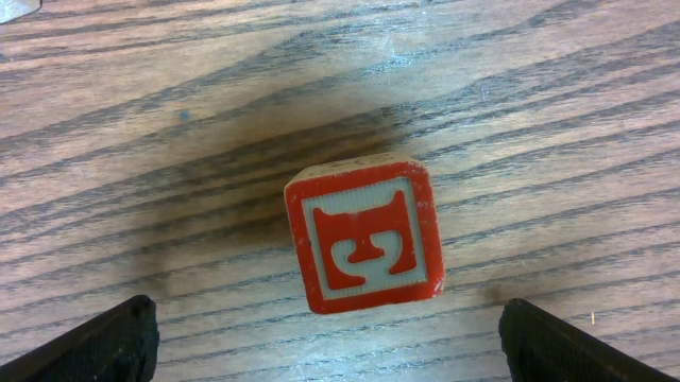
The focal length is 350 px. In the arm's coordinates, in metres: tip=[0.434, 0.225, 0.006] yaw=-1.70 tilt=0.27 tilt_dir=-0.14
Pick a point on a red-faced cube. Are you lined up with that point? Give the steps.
Red-faced cube: at (364, 246)
Going straight down, the gripper lands at: (336, 296)
Error right in the picture ≈ 0.007 m
Error up in the picture ≈ 0.026 m
Picture right, in the arm's axes = (cos(yaw), sin(yaw)) = (cos(-1.70), sin(-1.70)) = (-0.129, -0.992)
Picture up, in the arm's axes = (-sin(yaw), cos(yaw)) = (0.992, -0.129)
Move = error right × picture right + error up × picture up = 0.007 × (-0.129, -0.992) + 0.026 × (0.992, -0.129) = (0.025, -0.010) m
Goal = tip + move = (0.434, 0.225) + (0.025, -0.010) = (0.459, 0.215) m
Length of the move = √(0.025² + (-0.010)²) = 0.027 m
Lined up (within 0.02 m)? 0.027 ≥ 0.02, so no
